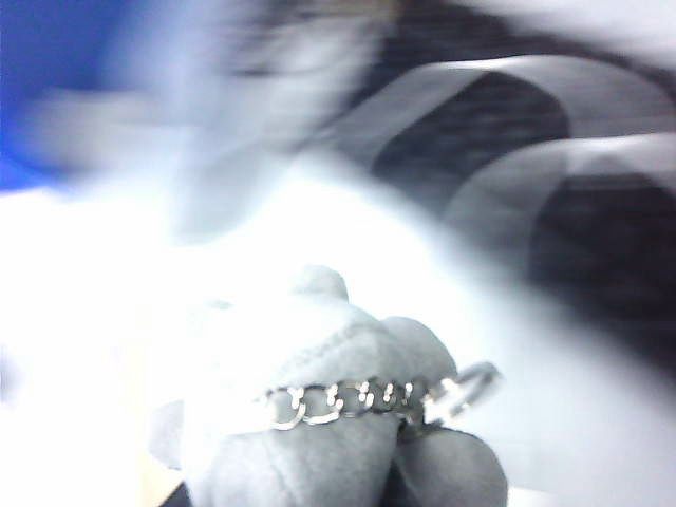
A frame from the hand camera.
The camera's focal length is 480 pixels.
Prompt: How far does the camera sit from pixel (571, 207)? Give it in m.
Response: 0.219 m.

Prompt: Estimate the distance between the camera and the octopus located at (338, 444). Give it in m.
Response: 0.073 m.

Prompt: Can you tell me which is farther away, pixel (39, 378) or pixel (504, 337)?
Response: Pixel (39, 378).

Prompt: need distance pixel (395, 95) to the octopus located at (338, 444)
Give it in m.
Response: 0.252 m.

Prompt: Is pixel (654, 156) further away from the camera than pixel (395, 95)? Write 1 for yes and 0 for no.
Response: 0

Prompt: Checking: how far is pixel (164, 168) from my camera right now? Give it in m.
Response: 0.383 m.

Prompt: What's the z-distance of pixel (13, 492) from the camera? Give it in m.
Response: 0.375 m.

